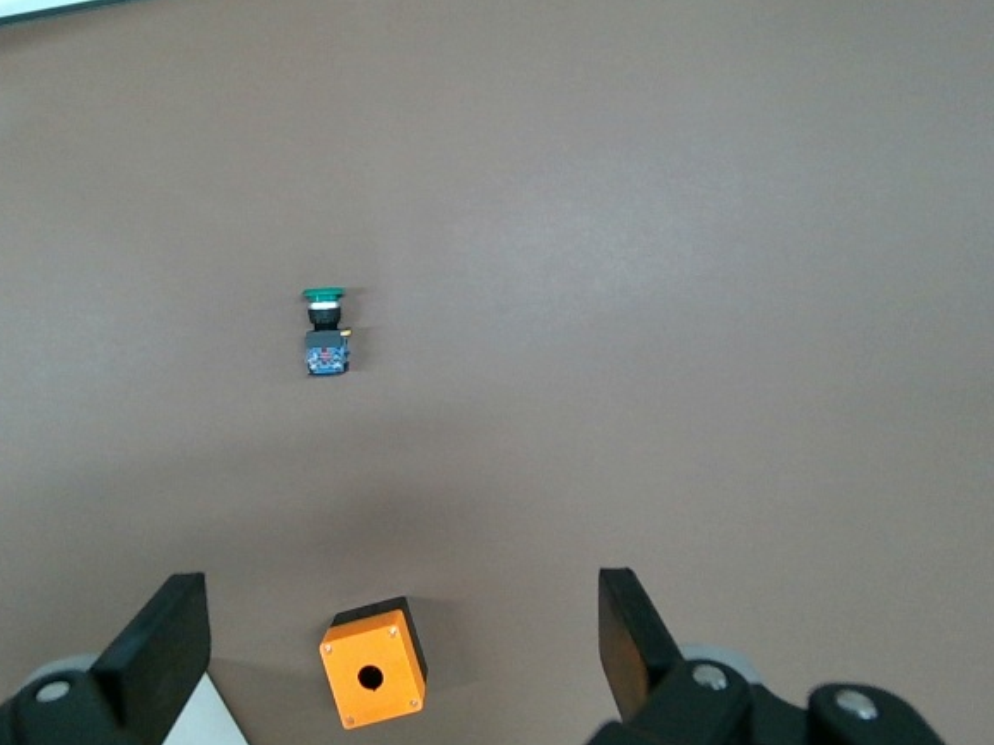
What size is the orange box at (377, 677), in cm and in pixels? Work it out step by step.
Actual size ≈ 9.6 cm
Edges: (358, 608), (389, 717)
Size in pixels = √((389 − 358)² + (717 − 608)²) = 113 px
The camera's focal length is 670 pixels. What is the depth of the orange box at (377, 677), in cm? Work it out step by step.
Distance = focal length × actual size / size in pixels = 670 × 9.6 / 113 = 56.9 cm
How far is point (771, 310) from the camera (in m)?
0.60
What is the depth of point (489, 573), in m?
0.62
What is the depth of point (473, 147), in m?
0.61
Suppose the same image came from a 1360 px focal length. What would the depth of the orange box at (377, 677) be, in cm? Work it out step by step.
Distance = focal length × actual size / size in pixels = 1360 × 9.6 / 113 = 115.5 cm
